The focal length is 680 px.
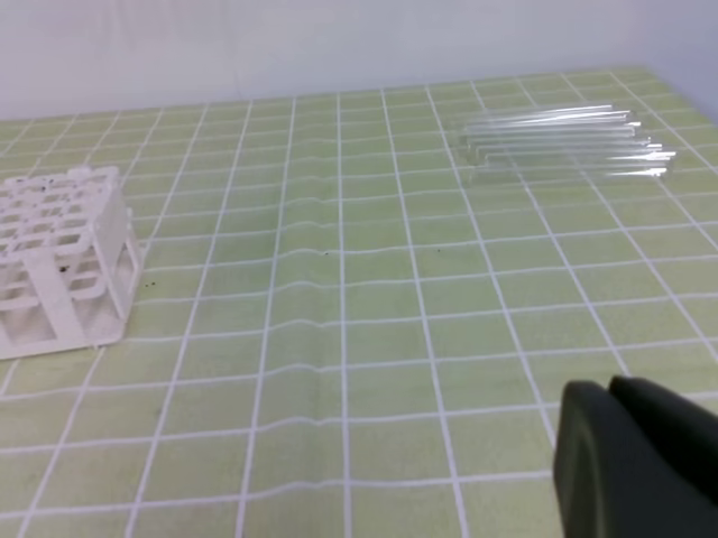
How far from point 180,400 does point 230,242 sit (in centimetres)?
15.8

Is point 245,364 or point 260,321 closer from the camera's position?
point 245,364

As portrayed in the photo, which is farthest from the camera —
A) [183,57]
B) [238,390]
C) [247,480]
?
[183,57]

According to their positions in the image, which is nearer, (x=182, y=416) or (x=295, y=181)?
(x=182, y=416)

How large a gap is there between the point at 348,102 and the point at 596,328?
1.365 feet

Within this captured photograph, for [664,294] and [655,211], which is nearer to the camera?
[664,294]

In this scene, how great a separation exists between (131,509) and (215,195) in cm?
30.2

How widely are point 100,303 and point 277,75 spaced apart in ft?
1.356

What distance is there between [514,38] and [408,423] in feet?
1.712

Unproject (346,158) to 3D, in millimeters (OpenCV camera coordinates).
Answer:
(-1, -111, 583)

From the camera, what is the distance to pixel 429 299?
0.404m

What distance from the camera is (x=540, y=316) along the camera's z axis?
1.255ft

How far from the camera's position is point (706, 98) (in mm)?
709

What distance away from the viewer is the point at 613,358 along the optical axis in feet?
1.146

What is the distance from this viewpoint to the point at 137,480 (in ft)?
1.018

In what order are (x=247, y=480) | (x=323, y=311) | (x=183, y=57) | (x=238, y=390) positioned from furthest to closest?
(x=183, y=57), (x=323, y=311), (x=238, y=390), (x=247, y=480)

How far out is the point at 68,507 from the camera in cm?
30.1

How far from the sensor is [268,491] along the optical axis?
0.298 meters

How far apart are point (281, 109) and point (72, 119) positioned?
0.225m

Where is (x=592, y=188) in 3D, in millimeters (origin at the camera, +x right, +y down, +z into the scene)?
(179, -72, 501)

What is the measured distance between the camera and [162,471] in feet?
1.026

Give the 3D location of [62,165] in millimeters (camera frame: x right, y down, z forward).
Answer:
(-259, -111, 624)

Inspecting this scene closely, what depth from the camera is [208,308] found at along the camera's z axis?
417 millimetres
